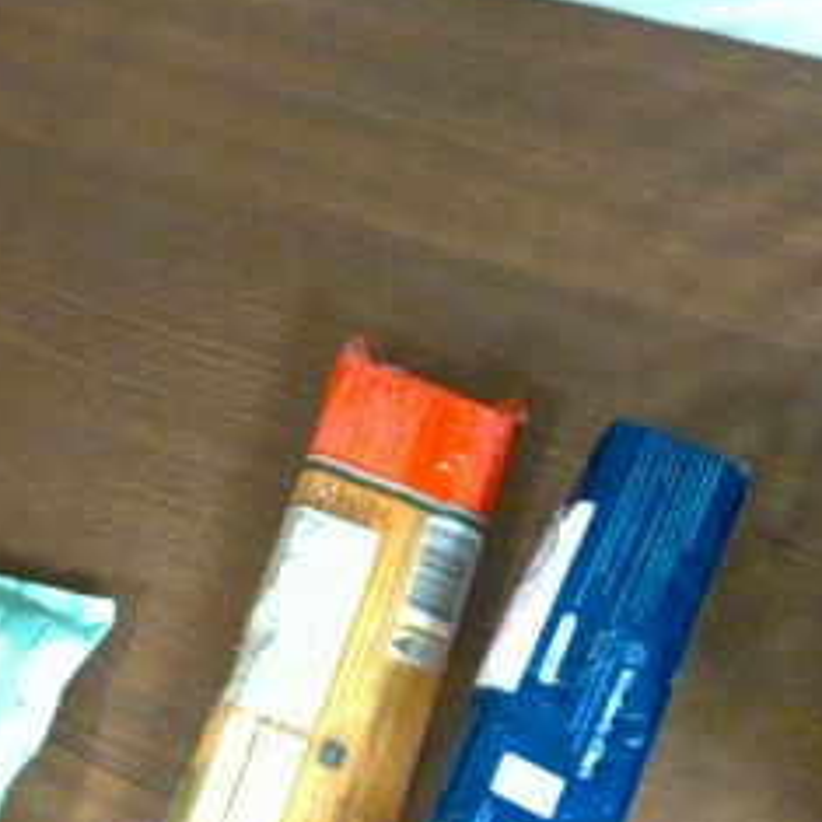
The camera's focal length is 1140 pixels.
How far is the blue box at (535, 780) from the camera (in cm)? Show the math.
True size ≈ 5.9 cm
Endpoints: (460, 750), (625, 817)
Size in the image = √((625 - 460)² + (817 - 750)²) = 178 px
Distance = focal length × true size / size in the image = 1140 × 5.9 / 178 = 37.8 cm
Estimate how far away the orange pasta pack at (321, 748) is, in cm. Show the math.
True size ≈ 7.6 cm
Endpoints: (219, 708), (408, 782)
Size in the image = √((408 - 219)² + (782 - 708)²) = 203 px
Distance = focal length × true size / size in the image = 1140 × 7.6 / 203 = 42.7 cm
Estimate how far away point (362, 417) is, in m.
0.45
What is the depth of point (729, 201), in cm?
51.4
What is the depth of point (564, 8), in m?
0.55
